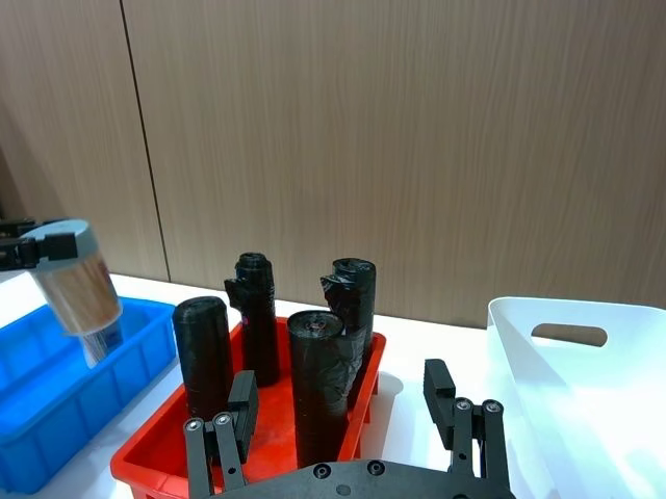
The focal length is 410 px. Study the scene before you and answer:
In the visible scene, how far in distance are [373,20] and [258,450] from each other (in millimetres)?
510

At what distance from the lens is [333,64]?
1.767 feet

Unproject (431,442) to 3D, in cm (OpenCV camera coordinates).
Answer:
(10.1, 19.6, 41.4)

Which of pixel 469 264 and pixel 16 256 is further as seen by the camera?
pixel 469 264

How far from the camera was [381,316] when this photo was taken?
649 mm

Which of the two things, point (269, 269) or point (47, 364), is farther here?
point (47, 364)

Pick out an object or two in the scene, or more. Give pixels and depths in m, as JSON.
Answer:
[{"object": "white box", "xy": [583, 395], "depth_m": 0.462}]

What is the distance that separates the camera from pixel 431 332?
604mm

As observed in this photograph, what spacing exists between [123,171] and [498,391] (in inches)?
26.26

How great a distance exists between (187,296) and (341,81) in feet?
1.445

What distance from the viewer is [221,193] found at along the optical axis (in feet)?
2.175

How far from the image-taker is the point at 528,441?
277 mm

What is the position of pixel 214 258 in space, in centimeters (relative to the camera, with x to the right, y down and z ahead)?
(-20.2, 1.4, 71.2)

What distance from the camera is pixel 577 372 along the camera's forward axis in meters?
0.462

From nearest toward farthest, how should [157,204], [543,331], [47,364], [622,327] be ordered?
[622,327], [47,364], [543,331], [157,204]

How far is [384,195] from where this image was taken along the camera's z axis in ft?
1.905

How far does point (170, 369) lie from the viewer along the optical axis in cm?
52.8

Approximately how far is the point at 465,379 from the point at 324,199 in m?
0.314
